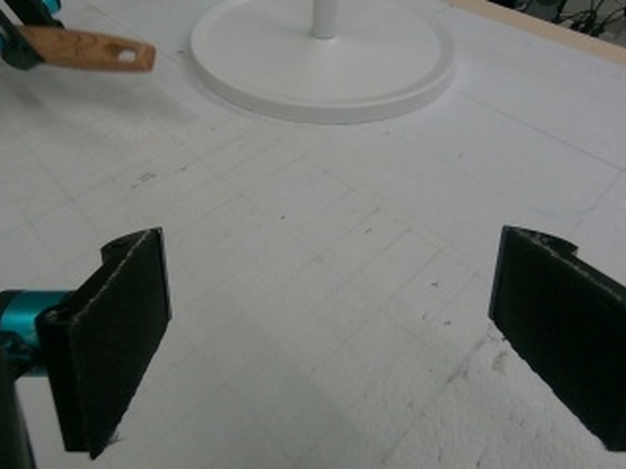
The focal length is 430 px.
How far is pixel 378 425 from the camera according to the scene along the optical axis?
0.16 metres

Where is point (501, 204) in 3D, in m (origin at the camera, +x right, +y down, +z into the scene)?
(0.103, -0.017, 0.239)

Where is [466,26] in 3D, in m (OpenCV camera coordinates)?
(0.134, -0.183, 0.381)

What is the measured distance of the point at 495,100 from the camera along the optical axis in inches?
12.05

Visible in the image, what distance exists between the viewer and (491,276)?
207mm

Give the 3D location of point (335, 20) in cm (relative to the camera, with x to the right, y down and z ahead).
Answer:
(1.7, -16.5, 32.8)

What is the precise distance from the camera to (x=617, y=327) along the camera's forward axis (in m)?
0.07

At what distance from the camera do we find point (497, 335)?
0.612 ft

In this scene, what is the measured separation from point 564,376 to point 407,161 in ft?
0.61

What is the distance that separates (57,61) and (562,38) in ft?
1.29

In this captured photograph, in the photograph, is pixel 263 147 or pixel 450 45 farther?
pixel 450 45

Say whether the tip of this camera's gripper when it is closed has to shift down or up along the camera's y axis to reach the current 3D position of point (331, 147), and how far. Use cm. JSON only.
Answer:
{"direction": "up", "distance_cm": 6.0}

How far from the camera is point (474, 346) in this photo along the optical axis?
0.18 meters

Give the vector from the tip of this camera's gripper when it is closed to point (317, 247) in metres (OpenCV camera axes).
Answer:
(0.001, 0.000, 0.099)

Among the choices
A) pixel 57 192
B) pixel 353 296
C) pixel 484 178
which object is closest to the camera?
pixel 353 296

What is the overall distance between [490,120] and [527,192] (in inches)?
2.67

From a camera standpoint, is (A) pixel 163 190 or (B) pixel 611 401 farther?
(A) pixel 163 190

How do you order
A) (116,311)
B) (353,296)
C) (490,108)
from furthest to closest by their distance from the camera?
(490,108), (353,296), (116,311)

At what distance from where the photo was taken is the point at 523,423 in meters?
0.16

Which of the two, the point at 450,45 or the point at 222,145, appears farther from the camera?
the point at 450,45

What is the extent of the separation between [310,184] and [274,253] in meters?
0.05

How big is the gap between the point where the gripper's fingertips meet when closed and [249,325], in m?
0.08

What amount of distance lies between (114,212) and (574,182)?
10.15 inches

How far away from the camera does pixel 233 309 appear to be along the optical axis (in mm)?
186

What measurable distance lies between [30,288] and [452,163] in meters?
0.23

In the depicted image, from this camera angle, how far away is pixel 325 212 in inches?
8.95

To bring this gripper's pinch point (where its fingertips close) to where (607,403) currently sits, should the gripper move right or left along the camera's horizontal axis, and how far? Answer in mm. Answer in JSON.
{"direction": "right", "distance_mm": 48}
